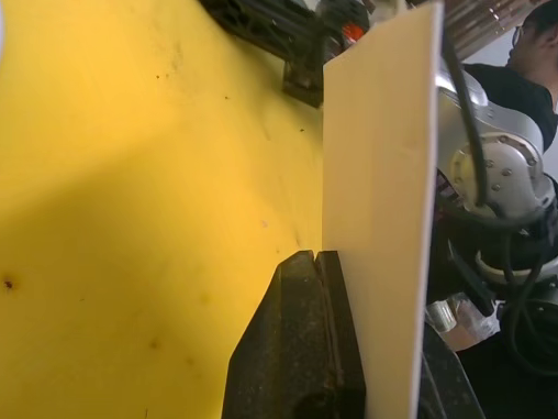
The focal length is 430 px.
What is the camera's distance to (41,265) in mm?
112

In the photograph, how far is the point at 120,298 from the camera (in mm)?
124

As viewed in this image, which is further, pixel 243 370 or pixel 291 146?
pixel 291 146

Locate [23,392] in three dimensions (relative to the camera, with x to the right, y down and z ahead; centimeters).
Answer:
(-5.7, 4.1, 9.5)

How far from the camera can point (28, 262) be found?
0.109m

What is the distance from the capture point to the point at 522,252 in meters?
0.302

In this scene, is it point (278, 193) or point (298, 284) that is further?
point (278, 193)

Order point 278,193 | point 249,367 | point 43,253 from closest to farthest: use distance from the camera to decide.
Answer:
point 249,367 < point 43,253 < point 278,193

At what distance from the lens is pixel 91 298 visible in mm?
117

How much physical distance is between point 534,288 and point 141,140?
29.5 centimetres

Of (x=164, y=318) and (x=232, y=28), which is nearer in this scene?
(x=164, y=318)

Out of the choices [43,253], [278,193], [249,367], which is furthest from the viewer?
[278,193]

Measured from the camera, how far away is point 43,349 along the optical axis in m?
0.103

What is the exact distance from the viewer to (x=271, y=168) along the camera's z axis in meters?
0.231

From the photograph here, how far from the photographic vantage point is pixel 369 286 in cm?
6.1

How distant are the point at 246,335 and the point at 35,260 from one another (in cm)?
7.2

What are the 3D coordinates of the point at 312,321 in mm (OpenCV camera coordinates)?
(5, 17, 66)

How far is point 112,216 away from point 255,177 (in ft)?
0.295

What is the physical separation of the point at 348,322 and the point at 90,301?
0.080 meters

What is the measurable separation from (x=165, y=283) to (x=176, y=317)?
0.038 ft

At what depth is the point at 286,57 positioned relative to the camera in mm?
270

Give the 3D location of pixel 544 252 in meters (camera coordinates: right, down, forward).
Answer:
(0.186, 0.030, 0.299)

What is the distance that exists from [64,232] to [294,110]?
194 millimetres
